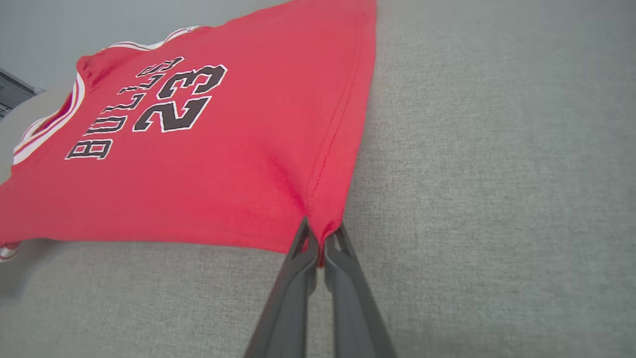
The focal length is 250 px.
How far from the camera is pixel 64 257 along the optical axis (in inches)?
7.93

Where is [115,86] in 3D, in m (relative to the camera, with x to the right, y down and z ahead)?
(-0.246, -0.136, 0.291)

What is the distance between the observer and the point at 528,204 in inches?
4.85

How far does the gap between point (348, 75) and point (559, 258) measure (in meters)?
0.168

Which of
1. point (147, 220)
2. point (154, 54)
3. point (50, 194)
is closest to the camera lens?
point (147, 220)

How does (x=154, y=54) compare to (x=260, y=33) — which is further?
(x=154, y=54)

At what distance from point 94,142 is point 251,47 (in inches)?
7.08

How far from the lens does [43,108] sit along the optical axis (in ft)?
1.240

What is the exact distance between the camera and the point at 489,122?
0.145 metres

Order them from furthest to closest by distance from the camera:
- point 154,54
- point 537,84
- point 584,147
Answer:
1. point 154,54
2. point 537,84
3. point 584,147

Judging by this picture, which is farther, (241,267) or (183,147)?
(183,147)

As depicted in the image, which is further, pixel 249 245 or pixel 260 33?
pixel 260 33

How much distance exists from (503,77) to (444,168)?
0.079 metres

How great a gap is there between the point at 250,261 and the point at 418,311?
3.84 inches

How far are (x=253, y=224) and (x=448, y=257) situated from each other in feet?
0.364

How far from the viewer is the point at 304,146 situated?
0.158 metres

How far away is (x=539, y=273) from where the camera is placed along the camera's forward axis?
4.39 inches

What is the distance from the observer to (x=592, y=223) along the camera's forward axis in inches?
4.45

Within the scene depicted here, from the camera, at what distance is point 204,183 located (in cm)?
17.3

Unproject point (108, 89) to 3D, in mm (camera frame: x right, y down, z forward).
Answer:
(-257, -133, 293)

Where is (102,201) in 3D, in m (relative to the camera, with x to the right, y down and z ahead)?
(-0.174, 0.002, 0.194)

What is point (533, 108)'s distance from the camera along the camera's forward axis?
142mm

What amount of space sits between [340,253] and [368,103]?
129 mm
